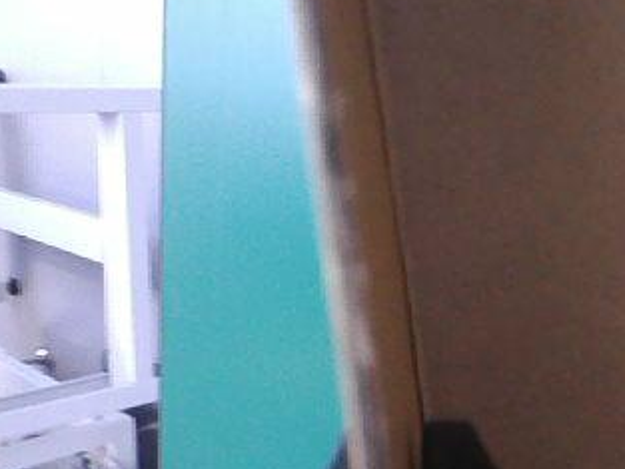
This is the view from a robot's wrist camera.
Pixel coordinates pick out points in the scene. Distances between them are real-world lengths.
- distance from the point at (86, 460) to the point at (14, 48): 101 centimeters
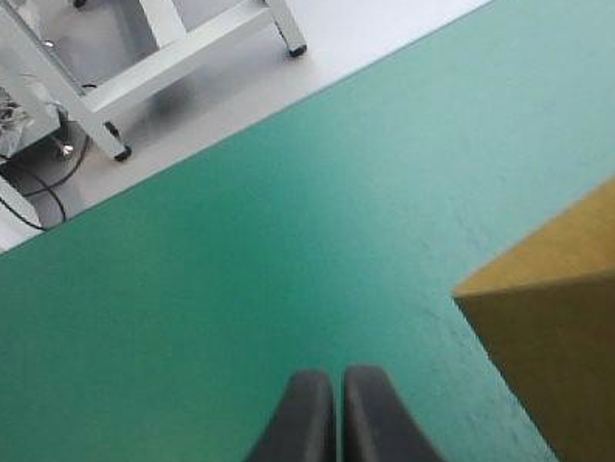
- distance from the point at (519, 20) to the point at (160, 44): 142 centimeters
